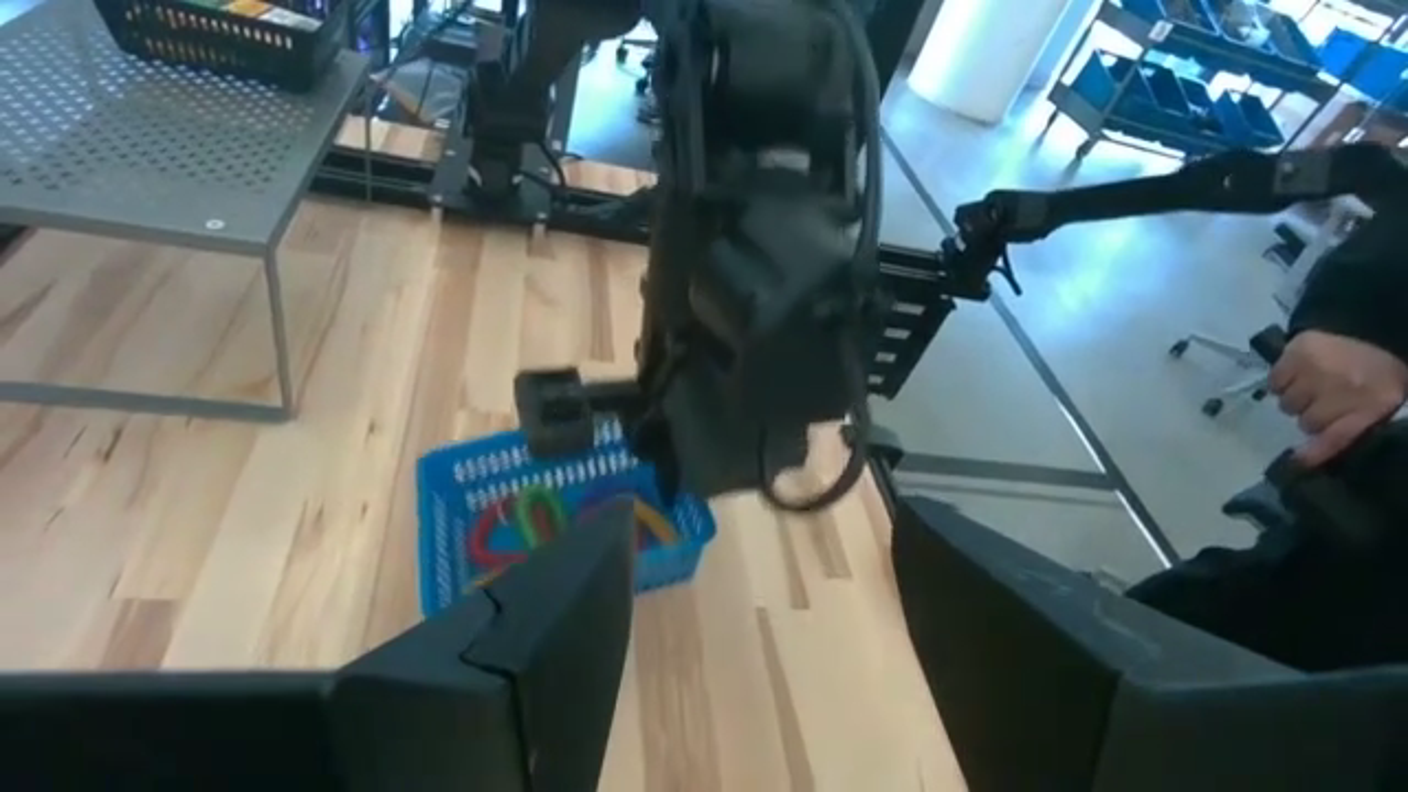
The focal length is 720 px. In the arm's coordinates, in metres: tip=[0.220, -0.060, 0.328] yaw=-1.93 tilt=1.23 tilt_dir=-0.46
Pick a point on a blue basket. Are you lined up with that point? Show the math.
Blue basket: pixel (476, 471)
Spot straight below the gripper: below the image
Offset right in the image ≈ -0.086 m
Offset up in the image ≈ 0.212 m
Image right, in the arm's axes = (cos(yaw), sin(yaw)) = (cos(-1.93), sin(-1.93)) = (-0.352, -0.936)
Image up, in the arm's axes = (-sin(yaw), cos(yaw)) = (0.936, -0.352)
Move = offset right × image right + offset up × image up = -0.086 × (-0.352, -0.936) + 0.212 × (0.936, -0.352) = (0.229, 0.006) m
New position = tip + move = (0.220, -0.060) + (0.229, 0.006) = (0.449, -0.054) m
Distance to move = √(0.229² + 0.006²) = 0.229 m
Lined up (within 0.02 m)? 0.229 ≥ 0.02, so no
